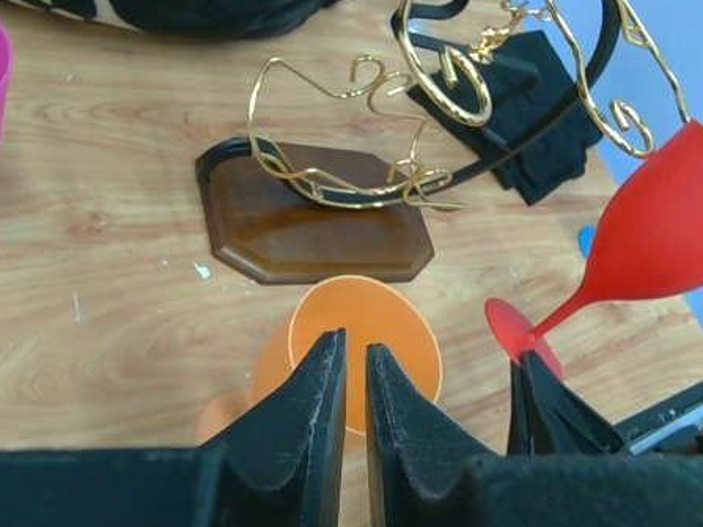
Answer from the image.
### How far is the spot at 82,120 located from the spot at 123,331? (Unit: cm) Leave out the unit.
17.8

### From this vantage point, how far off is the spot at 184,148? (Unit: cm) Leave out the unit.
51.1

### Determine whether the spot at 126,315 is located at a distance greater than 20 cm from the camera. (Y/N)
Y

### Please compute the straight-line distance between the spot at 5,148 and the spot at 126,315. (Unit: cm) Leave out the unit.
14.9

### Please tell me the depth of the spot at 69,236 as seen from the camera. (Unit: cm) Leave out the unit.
42.6

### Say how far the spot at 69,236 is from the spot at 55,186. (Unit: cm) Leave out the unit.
4.2

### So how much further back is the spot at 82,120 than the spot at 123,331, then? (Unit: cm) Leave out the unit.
6.5

